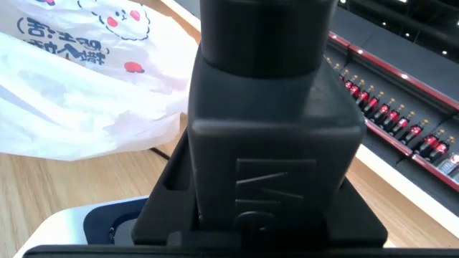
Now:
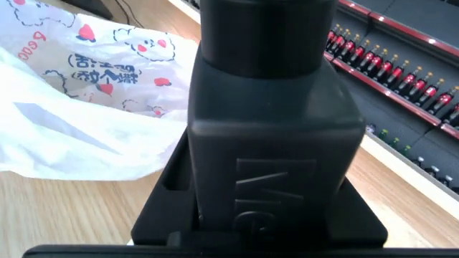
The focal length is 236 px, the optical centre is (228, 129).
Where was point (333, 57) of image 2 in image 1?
hidden
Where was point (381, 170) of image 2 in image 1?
[369, 184]
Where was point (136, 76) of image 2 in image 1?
[103, 56]
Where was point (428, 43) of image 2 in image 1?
[401, 77]
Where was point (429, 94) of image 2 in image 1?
[402, 125]
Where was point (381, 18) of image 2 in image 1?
[359, 51]
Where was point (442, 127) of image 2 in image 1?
[413, 157]
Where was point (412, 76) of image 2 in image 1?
[386, 107]
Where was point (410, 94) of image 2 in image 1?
[384, 123]
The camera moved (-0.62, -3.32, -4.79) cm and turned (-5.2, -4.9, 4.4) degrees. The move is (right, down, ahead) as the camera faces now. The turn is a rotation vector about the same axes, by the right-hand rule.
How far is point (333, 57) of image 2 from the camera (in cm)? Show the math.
In image 1: hidden, so can't triangulate
Depth ~ 187.9 cm
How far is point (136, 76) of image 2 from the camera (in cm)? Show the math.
In image 1: (103, 56)
Lens distortion: small
Without the rotation = (103, 56) rotated by (5.2, 4.9, -4.4) degrees = (119, 45)
Disparity in y = 45 - 76 = -31 px
Pixels from centre = 45 - 129 = -84 px
Depth = (focal length * move down - pixels from centre * move ahead) / disparity = (236 * (-3.32) - (-84) * (-4.79)) / (-31) = (-783.52 - 402.36) / (-31) = -1185.88 / (-31) = 38.3 cm
